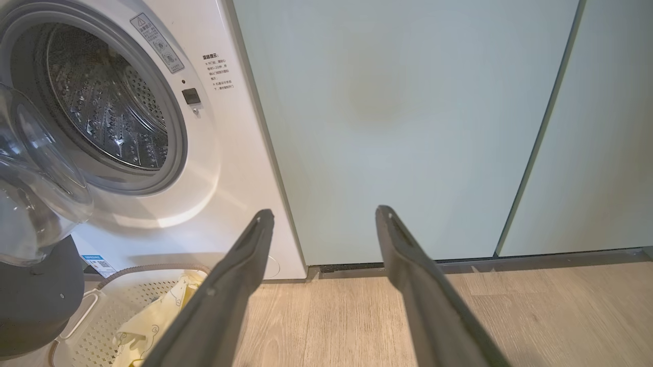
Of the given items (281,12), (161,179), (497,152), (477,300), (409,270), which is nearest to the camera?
(409,270)

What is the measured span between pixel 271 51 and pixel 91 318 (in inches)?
25.30

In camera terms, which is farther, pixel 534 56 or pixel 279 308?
pixel 279 308

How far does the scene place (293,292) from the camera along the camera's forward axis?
0.618 metres

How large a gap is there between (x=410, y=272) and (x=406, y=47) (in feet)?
1.044

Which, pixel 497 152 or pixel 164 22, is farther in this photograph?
pixel 497 152

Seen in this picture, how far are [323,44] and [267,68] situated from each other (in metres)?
0.080

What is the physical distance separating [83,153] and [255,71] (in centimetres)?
43.9

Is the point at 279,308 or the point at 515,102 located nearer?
the point at 515,102

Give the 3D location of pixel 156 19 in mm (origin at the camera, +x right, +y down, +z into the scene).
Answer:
(-216, -211, 307)

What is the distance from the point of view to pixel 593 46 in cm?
30.0

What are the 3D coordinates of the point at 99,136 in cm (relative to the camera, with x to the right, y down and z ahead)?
(-47.4, -10.1, 50.8)

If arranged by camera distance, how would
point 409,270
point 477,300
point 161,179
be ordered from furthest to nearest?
1. point 477,300
2. point 161,179
3. point 409,270

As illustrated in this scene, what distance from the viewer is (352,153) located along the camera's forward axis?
1.314ft

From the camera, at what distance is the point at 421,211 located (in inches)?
18.43

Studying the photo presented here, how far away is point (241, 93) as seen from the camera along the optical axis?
1.152 feet

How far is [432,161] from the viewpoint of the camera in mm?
405

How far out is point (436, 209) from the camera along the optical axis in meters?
0.464

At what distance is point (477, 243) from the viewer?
0.514m

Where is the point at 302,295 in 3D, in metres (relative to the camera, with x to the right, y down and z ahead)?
(-0.057, 0.271, 0.608)

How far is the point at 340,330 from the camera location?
0.531 metres

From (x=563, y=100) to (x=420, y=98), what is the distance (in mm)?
208

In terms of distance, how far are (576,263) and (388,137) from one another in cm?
62.1
